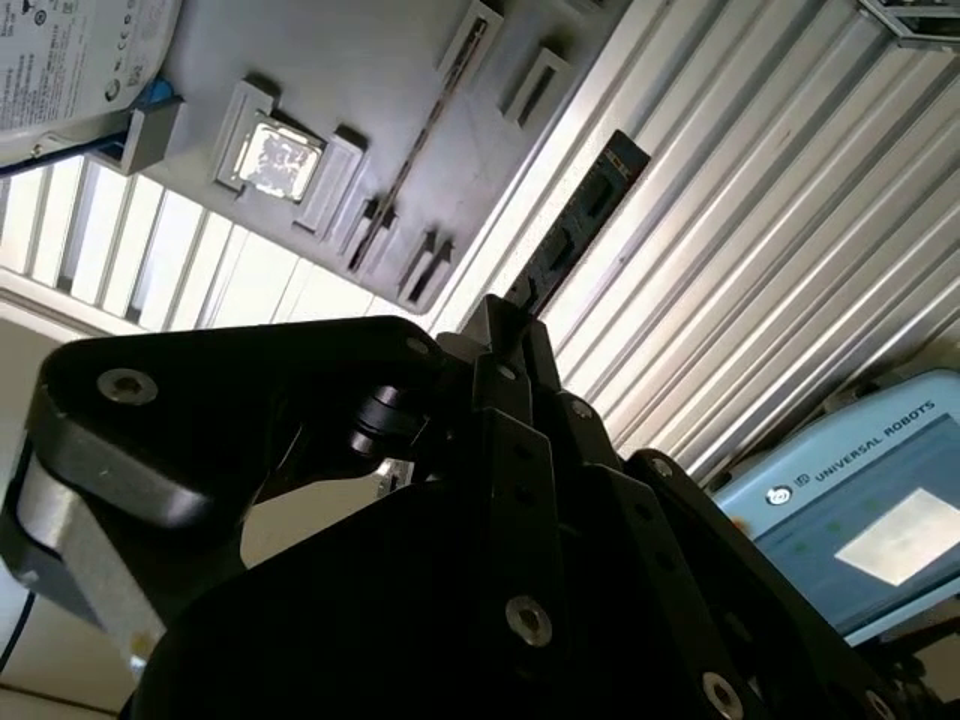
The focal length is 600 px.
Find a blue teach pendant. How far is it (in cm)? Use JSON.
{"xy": [855, 494], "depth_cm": 38.7}
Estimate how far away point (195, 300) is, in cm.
35.1
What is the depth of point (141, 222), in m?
0.33
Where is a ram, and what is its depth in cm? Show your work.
Pixel: (576, 225)
Edges: (523, 304), (634, 142)
Apparent size = √((634 − 523)² + (304 − 142)²) = 196 px
Physical size ≈ 4.7 cm
Distance from the camera = focal length × physical size / apparent size = 600 × 4.7 / 196 = 14.4 cm
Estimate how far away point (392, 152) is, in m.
0.30
